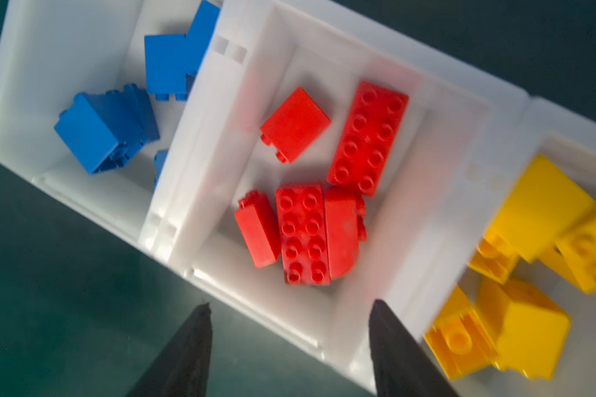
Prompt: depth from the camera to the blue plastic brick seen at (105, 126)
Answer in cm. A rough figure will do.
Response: 18 centimetres.

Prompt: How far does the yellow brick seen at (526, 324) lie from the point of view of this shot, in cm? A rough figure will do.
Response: 17 centimetres.

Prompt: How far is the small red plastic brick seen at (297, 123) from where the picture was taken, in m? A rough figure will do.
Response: 0.19 metres.

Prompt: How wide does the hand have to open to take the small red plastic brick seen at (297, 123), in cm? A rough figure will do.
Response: 4 centimetres.

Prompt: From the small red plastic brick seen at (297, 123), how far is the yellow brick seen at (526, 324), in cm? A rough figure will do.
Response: 18 centimetres.

